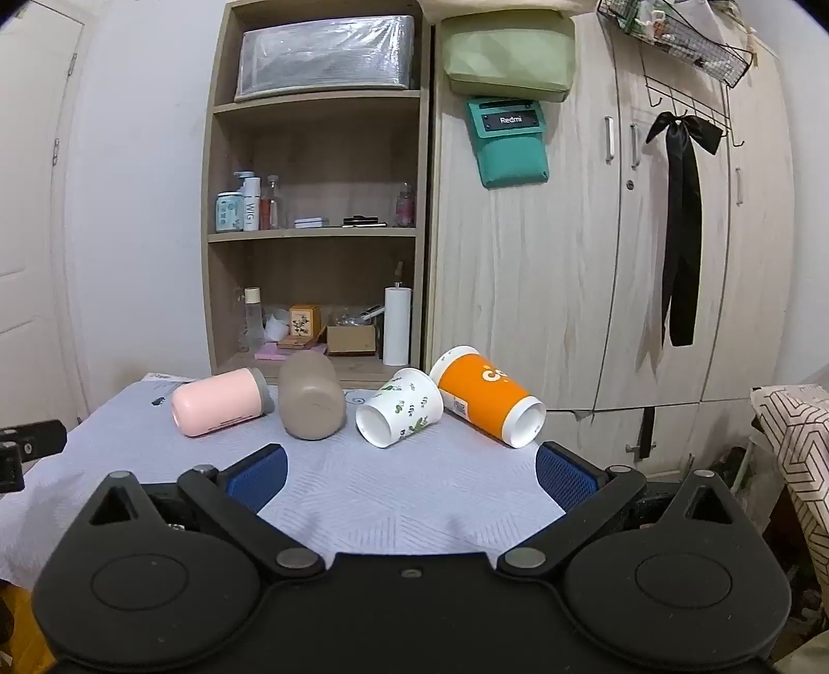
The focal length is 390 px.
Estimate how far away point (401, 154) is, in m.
0.94
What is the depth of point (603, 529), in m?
0.07
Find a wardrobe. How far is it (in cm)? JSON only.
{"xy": [621, 260], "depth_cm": 70.1}
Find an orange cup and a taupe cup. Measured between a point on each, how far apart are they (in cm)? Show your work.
Orange cup: at (486, 397), depth ≈ 43.0 cm
Taupe cup: at (311, 397), depth ≈ 39.4 cm
Offset across the image ≈ 18.9 cm
Depth offset = 43.0 - 39.4 = 3.6 cm
Straight-line distance = √(offset across the image² + depth offset²) = √(18.9² + 3.6²) = 19.2 cm
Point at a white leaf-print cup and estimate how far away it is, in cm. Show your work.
Location: (399, 407)
Edge pixels: (357, 427), (437, 386)
Apparent size = √((437 - 357)² + (427 - 386)²) = 90 px
True size ≈ 10.0 cm
Distance = focal length × true size / apparent size = 390 × 10.0 / 90 = 43.3 cm
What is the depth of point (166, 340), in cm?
116.8
